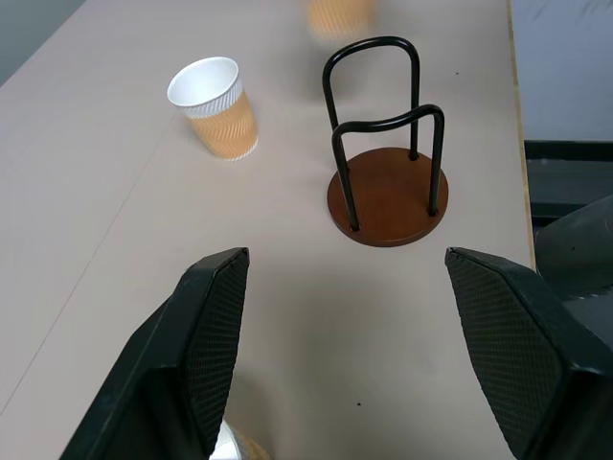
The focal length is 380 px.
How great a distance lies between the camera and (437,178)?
25.9cm

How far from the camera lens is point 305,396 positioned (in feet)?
0.855

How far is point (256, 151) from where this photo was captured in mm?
403

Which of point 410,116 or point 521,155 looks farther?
point 521,155

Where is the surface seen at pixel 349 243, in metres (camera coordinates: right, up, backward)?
(0.036, -0.010, -0.317)

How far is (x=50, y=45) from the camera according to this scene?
69.5 centimetres

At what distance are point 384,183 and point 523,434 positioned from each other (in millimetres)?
277

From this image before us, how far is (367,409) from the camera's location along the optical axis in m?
0.248

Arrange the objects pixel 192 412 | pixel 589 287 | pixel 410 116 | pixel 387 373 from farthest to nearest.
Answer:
pixel 589 287
pixel 387 373
pixel 410 116
pixel 192 412

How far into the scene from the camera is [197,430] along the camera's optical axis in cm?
6.7

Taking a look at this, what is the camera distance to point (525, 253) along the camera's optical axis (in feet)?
0.916

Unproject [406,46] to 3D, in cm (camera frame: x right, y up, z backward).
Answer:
(6.3, 11.8, -23.8)

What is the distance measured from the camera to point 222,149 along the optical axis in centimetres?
38.9

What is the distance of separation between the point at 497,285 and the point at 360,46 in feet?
0.700

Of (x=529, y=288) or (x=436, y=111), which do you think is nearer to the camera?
(x=529, y=288)

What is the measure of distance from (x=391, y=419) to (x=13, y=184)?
0.518 m

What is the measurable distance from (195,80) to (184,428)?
0.372 metres

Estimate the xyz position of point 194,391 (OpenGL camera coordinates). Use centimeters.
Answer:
(-1.9, -2.8, -6.5)

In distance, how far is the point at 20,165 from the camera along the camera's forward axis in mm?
493

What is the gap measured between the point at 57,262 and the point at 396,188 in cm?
34.3

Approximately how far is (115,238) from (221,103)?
0.175m

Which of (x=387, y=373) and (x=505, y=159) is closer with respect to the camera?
(x=387, y=373)

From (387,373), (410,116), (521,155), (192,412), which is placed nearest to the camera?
(192,412)
